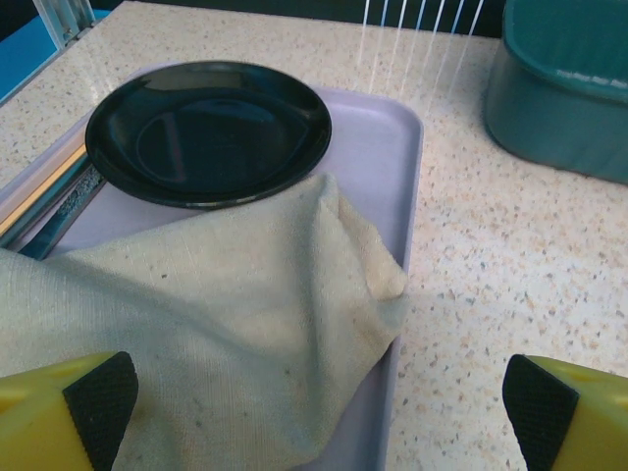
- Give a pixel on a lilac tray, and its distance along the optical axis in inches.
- (x=379, y=167), 10 inches
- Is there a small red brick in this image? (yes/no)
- No
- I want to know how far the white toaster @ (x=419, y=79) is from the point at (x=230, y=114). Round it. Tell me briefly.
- The camera can't see the white toaster from here.
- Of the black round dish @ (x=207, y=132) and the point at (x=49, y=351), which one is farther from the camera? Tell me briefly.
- Probably the black round dish @ (x=207, y=132).
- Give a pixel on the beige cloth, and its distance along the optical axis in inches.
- (x=216, y=324), 6 inches
